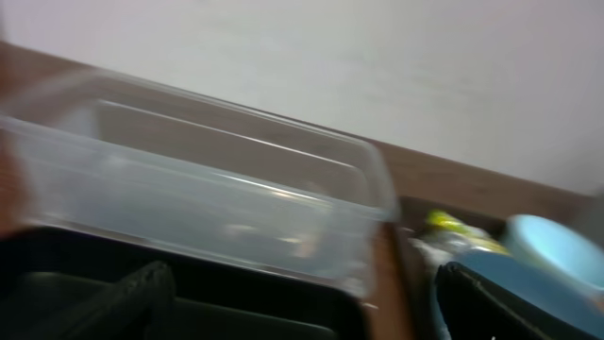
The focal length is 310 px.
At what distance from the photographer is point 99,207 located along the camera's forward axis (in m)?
0.263

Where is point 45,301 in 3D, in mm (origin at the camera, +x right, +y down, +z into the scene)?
(-183, 93, 215)

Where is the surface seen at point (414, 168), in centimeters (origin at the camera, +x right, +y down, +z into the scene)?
(20.5, -0.4, 57.0)

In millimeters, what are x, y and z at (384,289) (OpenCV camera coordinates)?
(81, 121, 311)

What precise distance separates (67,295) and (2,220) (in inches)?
4.29

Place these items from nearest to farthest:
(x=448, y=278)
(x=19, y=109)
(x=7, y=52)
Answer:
(x=448, y=278)
(x=19, y=109)
(x=7, y=52)

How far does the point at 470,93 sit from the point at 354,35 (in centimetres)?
24.9

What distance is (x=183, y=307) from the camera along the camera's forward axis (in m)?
0.238

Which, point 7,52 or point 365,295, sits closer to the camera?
point 365,295

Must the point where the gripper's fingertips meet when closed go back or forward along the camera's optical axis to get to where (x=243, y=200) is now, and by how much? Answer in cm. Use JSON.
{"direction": "forward", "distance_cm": 15.2}

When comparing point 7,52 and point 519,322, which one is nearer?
point 519,322

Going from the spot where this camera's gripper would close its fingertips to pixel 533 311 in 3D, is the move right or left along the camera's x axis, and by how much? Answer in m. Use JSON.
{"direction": "right", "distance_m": 0.049}

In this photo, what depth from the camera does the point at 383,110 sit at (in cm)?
59.9

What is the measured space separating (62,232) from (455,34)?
60.3 cm

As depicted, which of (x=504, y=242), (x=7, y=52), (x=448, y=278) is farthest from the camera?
(x=7, y=52)

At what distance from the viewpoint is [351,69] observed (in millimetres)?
560

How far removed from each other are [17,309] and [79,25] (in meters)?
0.514

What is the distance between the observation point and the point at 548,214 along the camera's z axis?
55.9 centimetres

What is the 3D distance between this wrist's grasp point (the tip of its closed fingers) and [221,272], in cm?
15.9

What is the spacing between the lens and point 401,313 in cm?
29.2

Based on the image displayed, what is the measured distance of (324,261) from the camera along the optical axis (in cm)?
28.9

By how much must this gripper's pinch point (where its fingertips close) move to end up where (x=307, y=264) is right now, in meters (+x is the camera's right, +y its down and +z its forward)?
(0.003, 0.056, 0.196)

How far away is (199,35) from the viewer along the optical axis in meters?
0.534

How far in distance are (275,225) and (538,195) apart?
61.9cm

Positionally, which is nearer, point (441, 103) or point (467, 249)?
point (467, 249)

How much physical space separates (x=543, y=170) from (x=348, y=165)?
561mm

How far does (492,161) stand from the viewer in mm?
653
